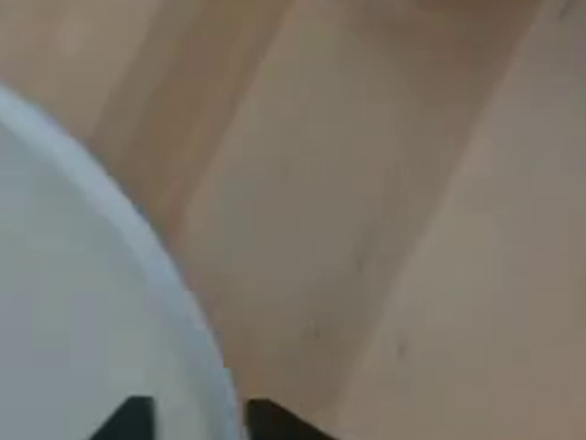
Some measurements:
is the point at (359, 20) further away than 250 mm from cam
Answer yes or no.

no

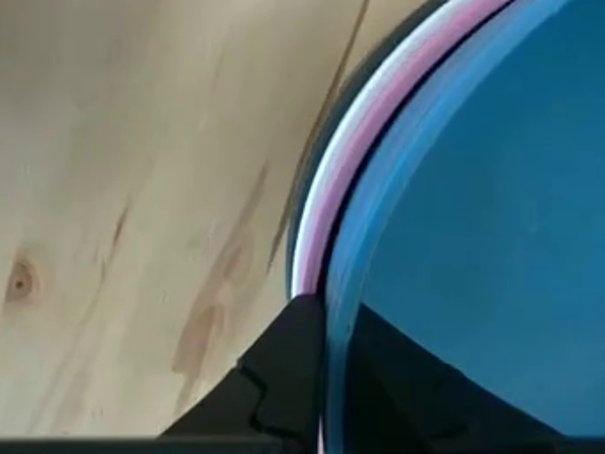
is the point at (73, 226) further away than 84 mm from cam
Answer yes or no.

yes

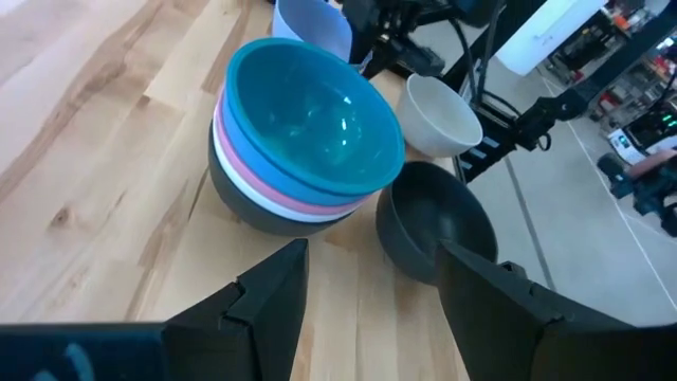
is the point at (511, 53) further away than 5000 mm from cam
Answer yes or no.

no

